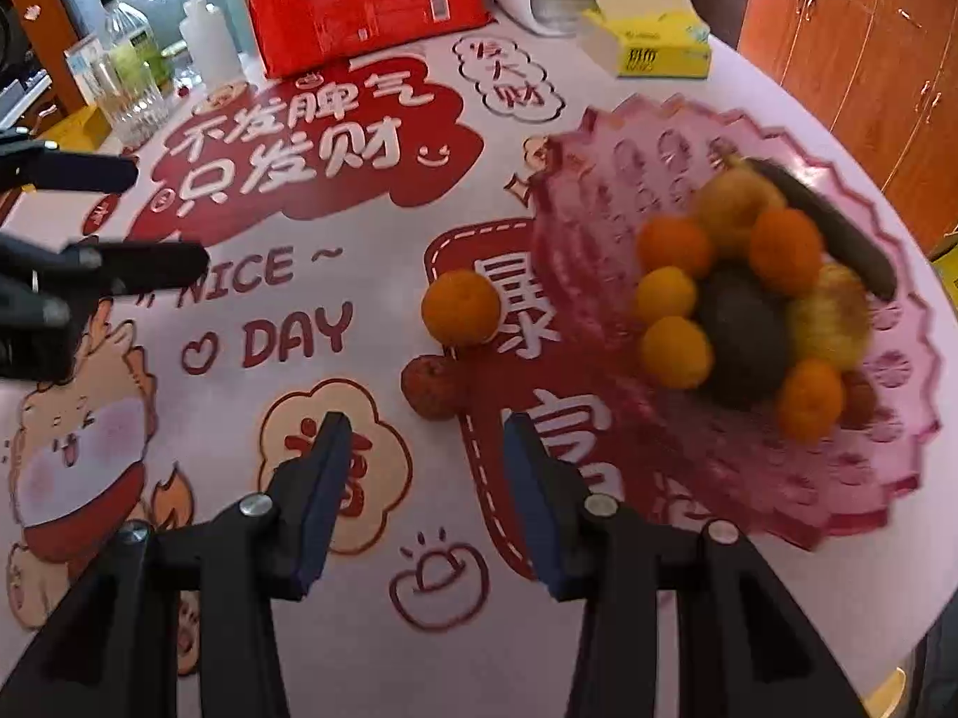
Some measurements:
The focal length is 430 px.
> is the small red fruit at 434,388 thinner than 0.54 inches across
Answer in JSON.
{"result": false}
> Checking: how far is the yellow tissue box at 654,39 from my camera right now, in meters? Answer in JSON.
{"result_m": 0.329}
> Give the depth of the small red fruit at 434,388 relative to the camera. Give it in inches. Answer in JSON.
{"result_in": 7.3}
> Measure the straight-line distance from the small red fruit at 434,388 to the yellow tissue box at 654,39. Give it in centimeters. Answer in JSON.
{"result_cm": 41.4}
